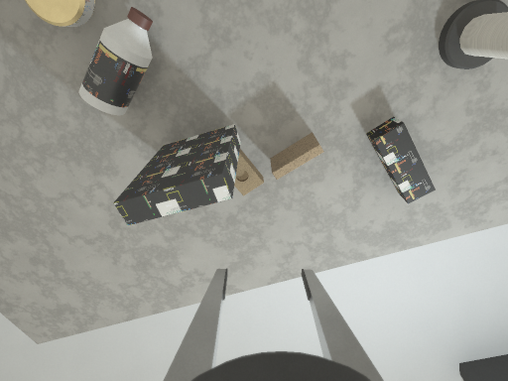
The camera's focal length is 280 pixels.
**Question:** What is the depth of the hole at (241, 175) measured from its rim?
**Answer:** about 0.7 centimeters

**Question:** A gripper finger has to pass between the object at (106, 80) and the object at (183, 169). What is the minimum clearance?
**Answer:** about 7.6 centimeters

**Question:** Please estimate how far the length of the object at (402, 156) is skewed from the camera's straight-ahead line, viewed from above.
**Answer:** about 36°

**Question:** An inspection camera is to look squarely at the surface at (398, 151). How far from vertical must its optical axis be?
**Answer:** about 0°

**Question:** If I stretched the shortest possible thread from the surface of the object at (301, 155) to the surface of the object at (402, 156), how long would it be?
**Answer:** about 8.6 centimeters

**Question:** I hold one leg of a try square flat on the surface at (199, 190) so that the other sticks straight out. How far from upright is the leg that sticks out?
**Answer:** about 0°

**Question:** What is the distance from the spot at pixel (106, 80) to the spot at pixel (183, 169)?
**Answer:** about 17.3 centimeters

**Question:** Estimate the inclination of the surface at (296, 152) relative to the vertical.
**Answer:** about 1°

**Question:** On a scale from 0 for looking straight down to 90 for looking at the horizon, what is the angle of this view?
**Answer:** about 28°

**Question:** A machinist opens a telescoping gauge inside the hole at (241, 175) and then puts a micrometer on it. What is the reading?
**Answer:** about 2.4 centimeters

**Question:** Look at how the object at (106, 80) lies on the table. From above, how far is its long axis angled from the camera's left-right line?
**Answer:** about 54°

